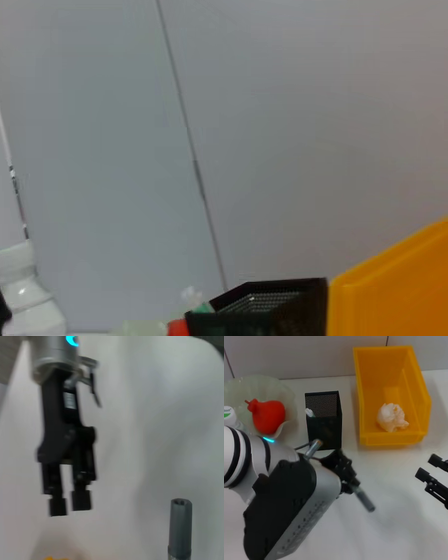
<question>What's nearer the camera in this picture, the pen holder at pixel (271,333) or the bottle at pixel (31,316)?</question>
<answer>pen holder</answer>
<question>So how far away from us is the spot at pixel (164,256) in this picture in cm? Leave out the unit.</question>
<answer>78.3</answer>
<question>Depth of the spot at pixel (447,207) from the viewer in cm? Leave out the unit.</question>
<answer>54.4</answer>
